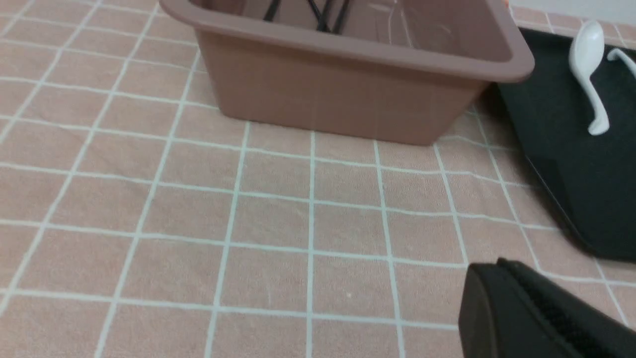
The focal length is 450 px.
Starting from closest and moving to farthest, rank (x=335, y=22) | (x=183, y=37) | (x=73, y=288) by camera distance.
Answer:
(x=73, y=288) < (x=183, y=37) < (x=335, y=22)

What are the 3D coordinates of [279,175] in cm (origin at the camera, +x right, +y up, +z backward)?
(-2.7, 0.6, -29.2)

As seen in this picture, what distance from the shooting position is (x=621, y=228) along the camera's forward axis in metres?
0.315

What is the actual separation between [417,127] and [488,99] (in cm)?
12.2

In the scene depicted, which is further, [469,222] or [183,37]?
[183,37]

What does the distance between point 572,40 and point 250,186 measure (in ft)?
1.306

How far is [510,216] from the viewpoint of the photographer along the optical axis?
0.308 meters

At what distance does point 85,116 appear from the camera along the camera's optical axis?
295 mm

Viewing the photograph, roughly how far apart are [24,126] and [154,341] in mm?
168

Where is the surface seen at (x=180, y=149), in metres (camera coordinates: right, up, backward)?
(-0.091, 0.023, -0.291)

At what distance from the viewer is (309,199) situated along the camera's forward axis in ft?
0.930

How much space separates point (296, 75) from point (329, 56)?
1.07 inches

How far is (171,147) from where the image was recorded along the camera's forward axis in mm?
291

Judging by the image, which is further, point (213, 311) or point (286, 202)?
point (286, 202)

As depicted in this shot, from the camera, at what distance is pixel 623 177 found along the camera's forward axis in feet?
1.156

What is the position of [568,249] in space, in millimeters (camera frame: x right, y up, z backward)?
(163, -43, -298)

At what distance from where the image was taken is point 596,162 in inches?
14.18

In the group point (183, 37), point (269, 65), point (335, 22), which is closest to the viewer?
point (269, 65)

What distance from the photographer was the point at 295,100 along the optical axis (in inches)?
11.70

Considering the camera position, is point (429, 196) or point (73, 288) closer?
point (73, 288)

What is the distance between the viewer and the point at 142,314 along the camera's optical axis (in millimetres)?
214

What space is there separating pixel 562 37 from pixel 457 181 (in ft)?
0.890
